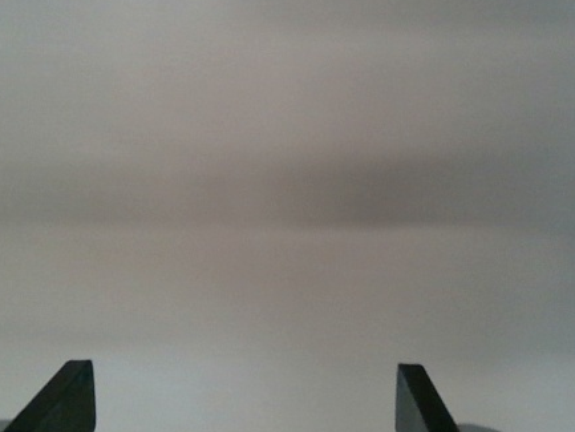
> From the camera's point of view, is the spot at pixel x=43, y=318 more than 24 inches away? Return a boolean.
false
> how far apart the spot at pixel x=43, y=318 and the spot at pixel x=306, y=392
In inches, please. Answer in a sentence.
As the crow flies, the spot at pixel x=43, y=318 to the spot at pixel x=306, y=392 is 7.0 inches.
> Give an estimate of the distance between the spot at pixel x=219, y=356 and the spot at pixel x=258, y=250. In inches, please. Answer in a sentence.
The distance from the spot at pixel x=219, y=356 to the spot at pixel x=258, y=250 is 3.5 inches.
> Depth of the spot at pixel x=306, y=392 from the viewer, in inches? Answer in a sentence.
The distance between the lens and the spot at pixel x=306, y=392 is 14.0 inches.
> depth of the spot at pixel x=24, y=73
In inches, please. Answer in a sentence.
Seen from the camera, the spot at pixel x=24, y=73 lies at a depth of 9.6 inches.
